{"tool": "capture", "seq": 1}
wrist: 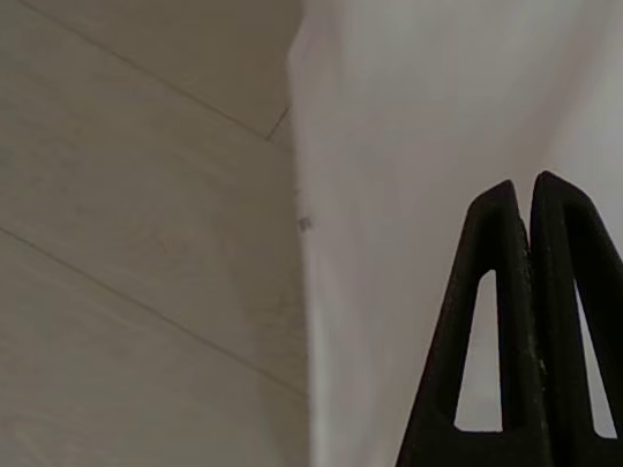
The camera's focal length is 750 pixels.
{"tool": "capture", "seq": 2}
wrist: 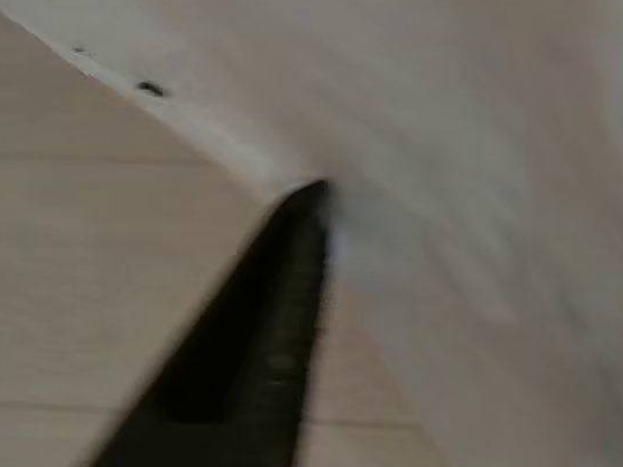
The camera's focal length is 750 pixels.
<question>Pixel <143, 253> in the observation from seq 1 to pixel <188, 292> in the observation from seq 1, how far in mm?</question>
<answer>55</answer>
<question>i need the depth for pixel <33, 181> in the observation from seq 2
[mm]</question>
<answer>643</answer>
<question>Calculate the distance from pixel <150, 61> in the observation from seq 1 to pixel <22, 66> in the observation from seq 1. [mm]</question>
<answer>115</answer>
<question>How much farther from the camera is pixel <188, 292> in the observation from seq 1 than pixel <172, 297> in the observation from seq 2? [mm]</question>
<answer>126</answer>
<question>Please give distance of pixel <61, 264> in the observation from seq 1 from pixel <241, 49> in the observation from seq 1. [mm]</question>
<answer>265</answer>
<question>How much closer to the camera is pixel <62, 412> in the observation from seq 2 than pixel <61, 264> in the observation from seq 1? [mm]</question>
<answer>135</answer>
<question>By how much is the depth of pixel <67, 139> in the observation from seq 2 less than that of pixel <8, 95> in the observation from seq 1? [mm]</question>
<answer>120</answer>
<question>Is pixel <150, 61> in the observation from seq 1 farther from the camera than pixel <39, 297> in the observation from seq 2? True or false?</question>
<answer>true</answer>
